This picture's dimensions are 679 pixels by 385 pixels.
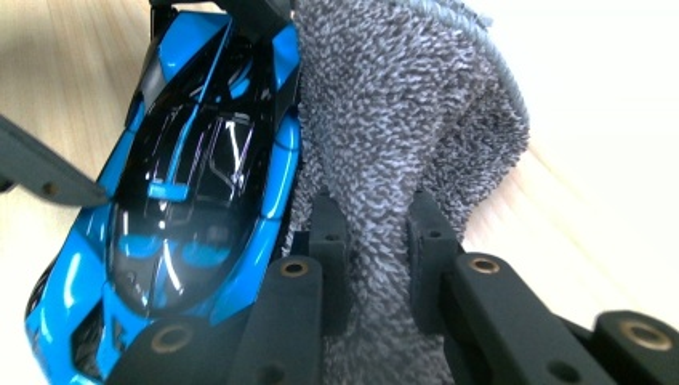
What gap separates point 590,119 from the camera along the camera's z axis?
14.1cm

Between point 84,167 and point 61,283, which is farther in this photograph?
point 84,167

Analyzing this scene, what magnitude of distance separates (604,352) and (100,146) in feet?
0.56

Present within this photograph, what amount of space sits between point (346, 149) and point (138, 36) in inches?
5.86

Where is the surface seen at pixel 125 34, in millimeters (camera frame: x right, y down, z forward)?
(-103, -76, 166)

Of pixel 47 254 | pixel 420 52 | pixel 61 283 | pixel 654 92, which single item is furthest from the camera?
pixel 654 92

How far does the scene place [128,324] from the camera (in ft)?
0.31

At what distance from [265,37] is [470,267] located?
99 millimetres

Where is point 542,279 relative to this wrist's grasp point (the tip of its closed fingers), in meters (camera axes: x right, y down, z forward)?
(0.059, 0.023, 0.004)

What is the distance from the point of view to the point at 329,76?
0.08 meters

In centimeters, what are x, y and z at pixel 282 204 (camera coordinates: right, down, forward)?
(-1.6, 0.3, 9.7)

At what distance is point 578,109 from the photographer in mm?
143

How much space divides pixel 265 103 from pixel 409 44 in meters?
0.06

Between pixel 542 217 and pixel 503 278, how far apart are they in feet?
0.26

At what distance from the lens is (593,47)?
156mm

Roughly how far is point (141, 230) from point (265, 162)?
0.129ft

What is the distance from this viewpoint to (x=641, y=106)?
142mm

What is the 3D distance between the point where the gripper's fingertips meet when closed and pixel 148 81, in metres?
0.09

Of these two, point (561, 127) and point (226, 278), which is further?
point (561, 127)

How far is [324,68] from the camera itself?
0.251ft

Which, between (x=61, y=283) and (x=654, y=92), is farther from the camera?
(x=654, y=92)

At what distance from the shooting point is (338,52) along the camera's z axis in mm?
74

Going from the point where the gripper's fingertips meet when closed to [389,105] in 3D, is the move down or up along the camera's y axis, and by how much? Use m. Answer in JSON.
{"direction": "up", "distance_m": 0.024}

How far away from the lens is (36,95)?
0.15 meters

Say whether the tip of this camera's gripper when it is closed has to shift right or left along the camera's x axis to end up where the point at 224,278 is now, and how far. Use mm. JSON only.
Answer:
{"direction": "left", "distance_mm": 41}

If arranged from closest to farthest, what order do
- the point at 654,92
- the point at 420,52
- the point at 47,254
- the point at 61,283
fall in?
the point at 420,52, the point at 61,283, the point at 47,254, the point at 654,92

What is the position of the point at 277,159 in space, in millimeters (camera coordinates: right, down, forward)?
(-17, -9, 100)
